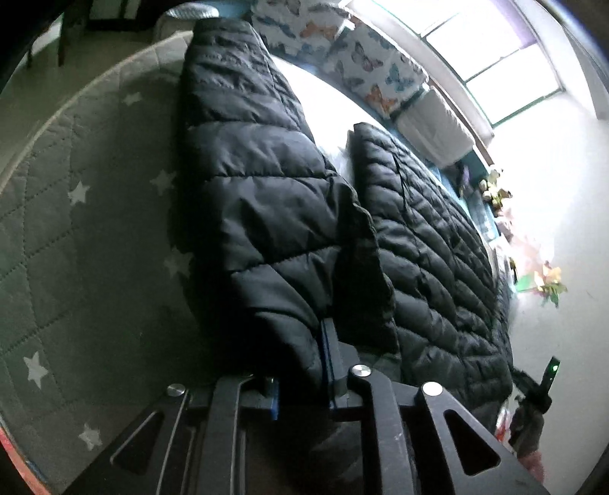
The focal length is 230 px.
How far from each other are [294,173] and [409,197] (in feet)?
0.51

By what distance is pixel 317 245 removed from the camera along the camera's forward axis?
0.11m

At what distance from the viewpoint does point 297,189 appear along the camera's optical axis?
0.11 m

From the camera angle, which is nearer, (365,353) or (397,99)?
(365,353)

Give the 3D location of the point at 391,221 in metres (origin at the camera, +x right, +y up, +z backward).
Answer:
(0.068, 0.037, -0.184)

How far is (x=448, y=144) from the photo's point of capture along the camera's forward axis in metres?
1.28

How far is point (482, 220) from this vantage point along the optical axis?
4.615ft

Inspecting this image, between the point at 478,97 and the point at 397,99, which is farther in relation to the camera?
the point at 478,97

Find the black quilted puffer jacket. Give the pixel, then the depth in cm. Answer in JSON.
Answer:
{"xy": [267, 213], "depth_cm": 9.4}

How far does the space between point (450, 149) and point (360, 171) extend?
1629 mm

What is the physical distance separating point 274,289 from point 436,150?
172.5 centimetres

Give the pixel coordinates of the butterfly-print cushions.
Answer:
(365, 57)

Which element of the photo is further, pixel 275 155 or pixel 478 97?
pixel 478 97

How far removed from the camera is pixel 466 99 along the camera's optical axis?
4.655 ft

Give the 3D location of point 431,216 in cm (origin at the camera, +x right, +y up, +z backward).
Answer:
(14.0, 5.7, -24.1)

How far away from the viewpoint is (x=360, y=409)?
0.06 m

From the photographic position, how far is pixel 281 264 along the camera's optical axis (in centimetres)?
9.5

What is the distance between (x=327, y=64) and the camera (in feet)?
3.21

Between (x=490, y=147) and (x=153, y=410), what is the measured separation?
2.79 m
